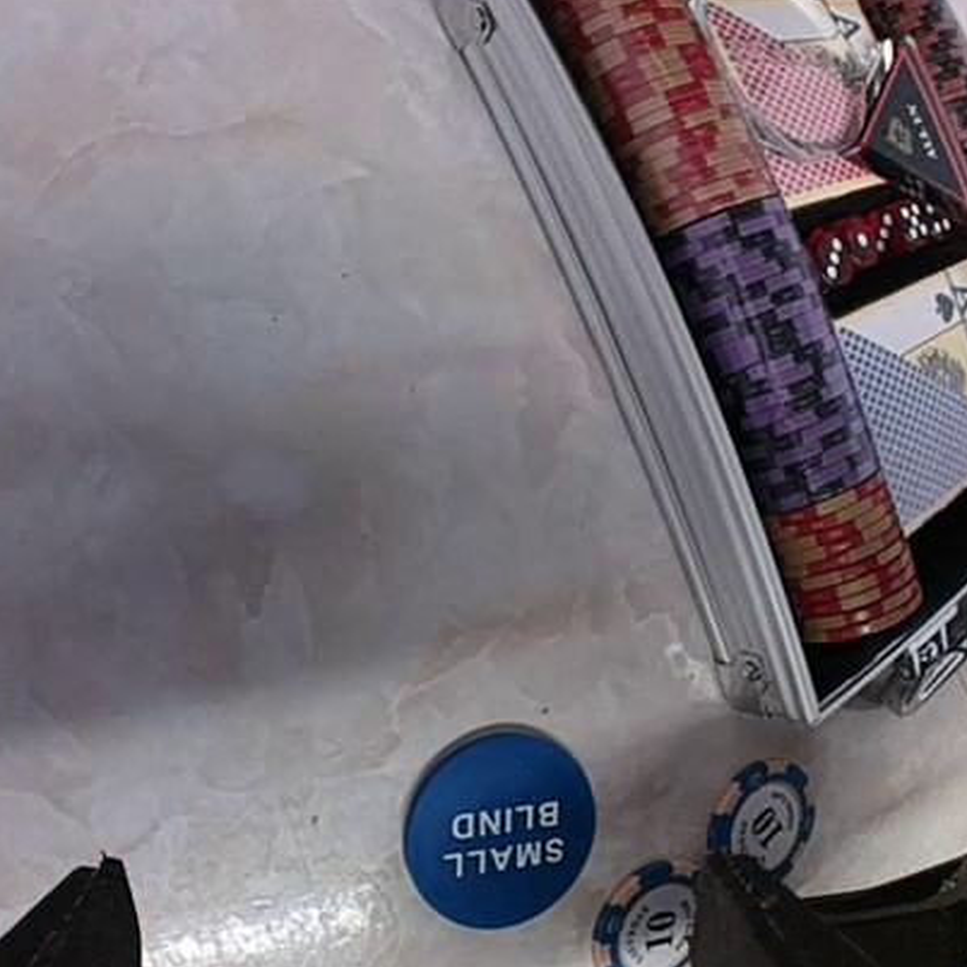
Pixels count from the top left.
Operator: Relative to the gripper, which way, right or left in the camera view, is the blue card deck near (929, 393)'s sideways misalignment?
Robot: Right.
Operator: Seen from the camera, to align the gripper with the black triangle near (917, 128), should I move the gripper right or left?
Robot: Right.
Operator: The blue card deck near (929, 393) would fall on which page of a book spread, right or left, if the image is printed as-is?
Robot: Right.
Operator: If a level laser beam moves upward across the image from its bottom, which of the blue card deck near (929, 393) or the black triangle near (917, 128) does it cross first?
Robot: The blue card deck.
